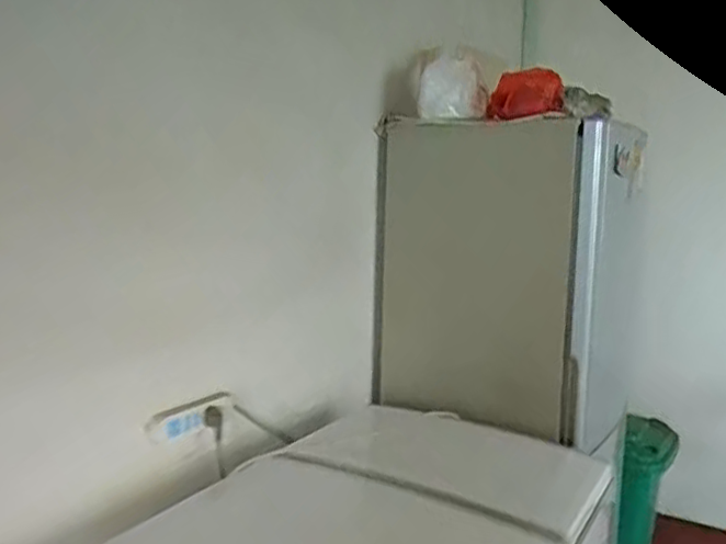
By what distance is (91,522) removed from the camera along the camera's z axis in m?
1.250

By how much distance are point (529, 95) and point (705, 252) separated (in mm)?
1133

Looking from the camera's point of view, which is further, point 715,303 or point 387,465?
point 715,303

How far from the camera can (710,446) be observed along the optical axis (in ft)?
8.623

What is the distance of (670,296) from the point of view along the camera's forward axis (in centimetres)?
247.9

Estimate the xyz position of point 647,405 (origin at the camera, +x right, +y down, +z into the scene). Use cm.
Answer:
(107.4, 50.3, 266.8)

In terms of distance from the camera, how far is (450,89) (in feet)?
5.700

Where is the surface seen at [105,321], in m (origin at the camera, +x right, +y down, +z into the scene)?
(-0.411, 0.080, 1.130)

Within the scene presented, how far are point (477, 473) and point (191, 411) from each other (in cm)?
67.7

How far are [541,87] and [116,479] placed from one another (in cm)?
126.2

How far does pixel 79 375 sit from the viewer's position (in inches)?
45.23

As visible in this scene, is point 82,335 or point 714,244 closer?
point 82,335

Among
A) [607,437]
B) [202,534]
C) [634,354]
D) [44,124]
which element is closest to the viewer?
[44,124]

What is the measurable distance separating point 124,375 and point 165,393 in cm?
12.4

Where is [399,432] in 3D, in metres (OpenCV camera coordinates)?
(0.082, 0.358, 1.575)

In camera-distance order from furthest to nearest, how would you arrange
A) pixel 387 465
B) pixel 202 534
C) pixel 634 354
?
pixel 634 354
pixel 387 465
pixel 202 534

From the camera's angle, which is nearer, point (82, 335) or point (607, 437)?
point (82, 335)

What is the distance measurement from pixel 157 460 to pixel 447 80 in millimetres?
1087

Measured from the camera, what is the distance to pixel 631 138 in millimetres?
1873

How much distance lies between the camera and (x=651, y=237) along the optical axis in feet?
7.844

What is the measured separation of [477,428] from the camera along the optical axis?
158.6 centimetres

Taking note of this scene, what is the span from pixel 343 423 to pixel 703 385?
164.0cm

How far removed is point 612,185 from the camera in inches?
69.26
